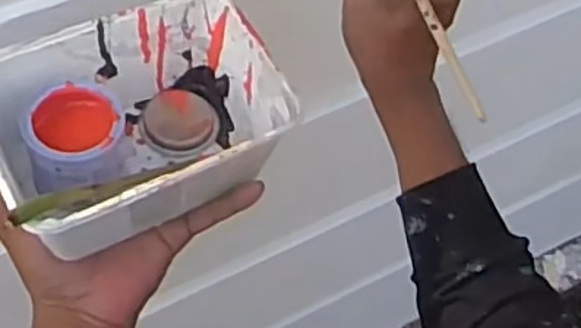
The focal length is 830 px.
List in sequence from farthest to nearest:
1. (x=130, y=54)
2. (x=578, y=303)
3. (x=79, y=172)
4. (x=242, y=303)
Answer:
1. (x=578, y=303)
2. (x=242, y=303)
3. (x=130, y=54)
4. (x=79, y=172)

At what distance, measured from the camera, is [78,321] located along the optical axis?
20.27 inches

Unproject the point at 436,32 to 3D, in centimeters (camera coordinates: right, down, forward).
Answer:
(8.9, -8.0, 50.0)

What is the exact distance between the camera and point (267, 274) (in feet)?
4.54

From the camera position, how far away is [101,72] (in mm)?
529

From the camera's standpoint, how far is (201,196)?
0.51 meters

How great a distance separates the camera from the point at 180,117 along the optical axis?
1.810 feet

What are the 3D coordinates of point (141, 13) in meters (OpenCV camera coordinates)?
(-0.092, -0.092, 0.515)

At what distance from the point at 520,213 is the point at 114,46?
136.2 centimetres

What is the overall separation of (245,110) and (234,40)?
1.86 inches

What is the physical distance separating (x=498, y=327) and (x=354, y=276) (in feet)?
2.81

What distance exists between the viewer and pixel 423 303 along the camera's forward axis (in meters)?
0.56

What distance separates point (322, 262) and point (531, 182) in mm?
577

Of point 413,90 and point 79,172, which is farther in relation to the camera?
point 413,90

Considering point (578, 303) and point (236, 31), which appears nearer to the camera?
point (236, 31)

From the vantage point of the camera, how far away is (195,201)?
20.12 inches

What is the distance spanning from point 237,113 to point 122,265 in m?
0.12

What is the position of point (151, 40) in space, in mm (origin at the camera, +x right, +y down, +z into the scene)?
(-88, -79, 531)

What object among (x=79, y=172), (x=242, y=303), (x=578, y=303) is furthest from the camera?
(x=578, y=303)

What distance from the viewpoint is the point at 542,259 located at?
70.86 inches

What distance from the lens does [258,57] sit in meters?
0.51

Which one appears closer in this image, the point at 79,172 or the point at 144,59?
the point at 79,172
